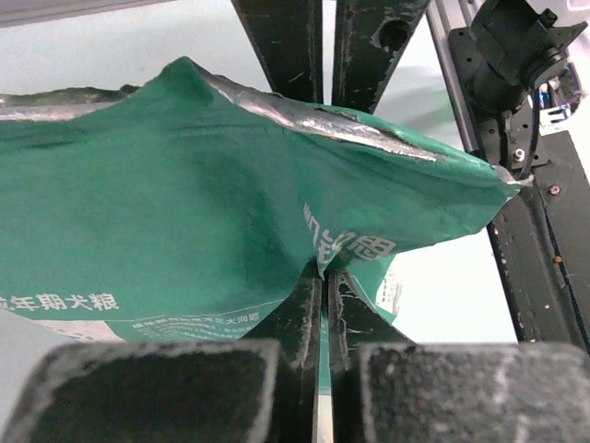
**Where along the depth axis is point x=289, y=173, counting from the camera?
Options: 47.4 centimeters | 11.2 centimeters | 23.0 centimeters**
11.2 centimeters

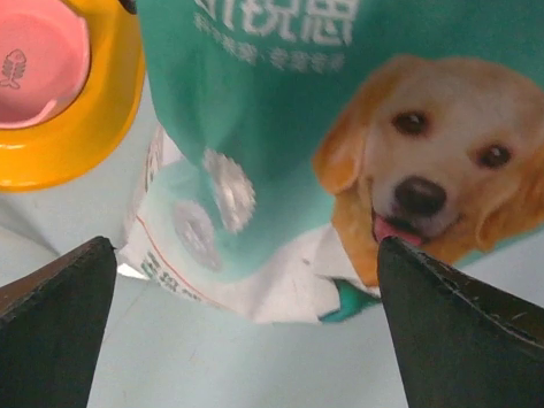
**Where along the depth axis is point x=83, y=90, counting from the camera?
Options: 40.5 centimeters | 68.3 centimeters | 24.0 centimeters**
40.5 centimeters

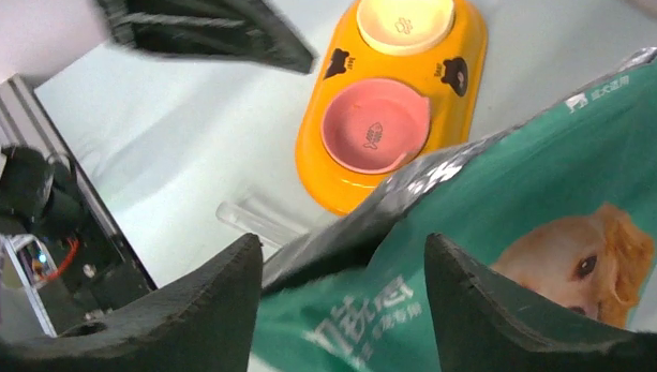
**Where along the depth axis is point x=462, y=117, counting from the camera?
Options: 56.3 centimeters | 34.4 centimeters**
56.3 centimeters

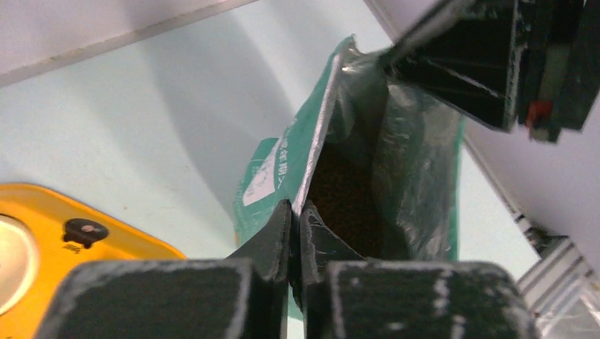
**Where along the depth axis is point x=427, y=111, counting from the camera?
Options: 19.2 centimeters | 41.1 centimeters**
19.2 centimeters

